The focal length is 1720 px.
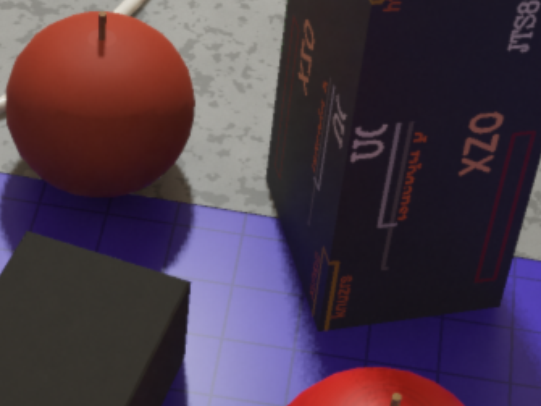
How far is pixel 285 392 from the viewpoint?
21.25 inches

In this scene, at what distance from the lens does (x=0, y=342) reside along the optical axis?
1.627 ft

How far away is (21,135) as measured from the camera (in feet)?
1.85

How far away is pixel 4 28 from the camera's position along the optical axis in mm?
649

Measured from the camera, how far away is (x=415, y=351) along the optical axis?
556mm

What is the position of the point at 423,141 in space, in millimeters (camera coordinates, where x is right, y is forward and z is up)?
(45, 504, 18)

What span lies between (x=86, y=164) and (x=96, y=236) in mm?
33

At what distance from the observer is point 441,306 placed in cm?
56.3

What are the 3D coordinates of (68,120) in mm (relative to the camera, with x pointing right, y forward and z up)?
(-65, 551, 26)

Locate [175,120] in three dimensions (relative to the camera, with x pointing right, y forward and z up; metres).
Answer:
(-0.031, 0.564, 0.027)

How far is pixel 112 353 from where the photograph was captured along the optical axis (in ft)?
1.63

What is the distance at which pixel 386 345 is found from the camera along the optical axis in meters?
0.56

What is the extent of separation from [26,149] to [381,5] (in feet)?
0.51

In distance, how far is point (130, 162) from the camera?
1.836ft
